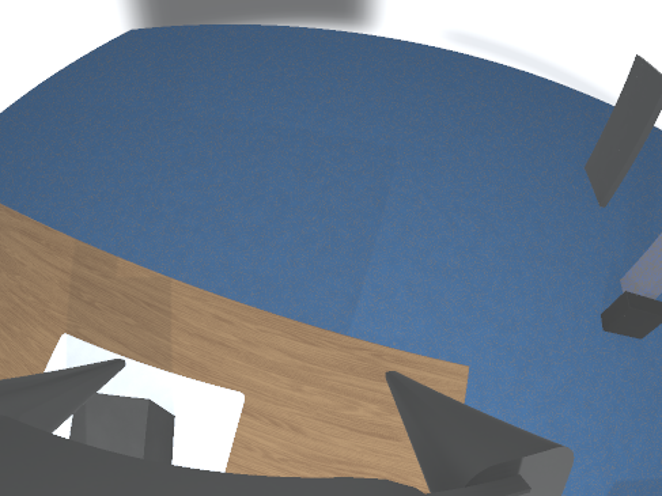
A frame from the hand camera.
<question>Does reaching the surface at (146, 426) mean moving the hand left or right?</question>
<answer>Left</answer>
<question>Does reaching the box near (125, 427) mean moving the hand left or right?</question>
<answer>Left</answer>
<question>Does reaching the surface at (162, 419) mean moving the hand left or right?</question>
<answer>Left</answer>
